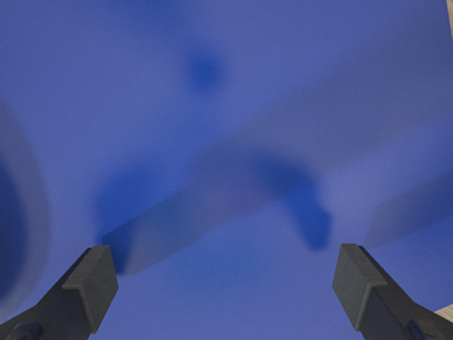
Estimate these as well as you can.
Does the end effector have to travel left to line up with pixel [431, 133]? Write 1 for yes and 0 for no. 0
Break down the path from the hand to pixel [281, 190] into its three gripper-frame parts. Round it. 2 centimetres to the right, then 3 centimetres up, then 1 centimetre forward
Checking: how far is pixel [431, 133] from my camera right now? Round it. approximately 10 centimetres
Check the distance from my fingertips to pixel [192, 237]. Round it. approximately 2 centimetres
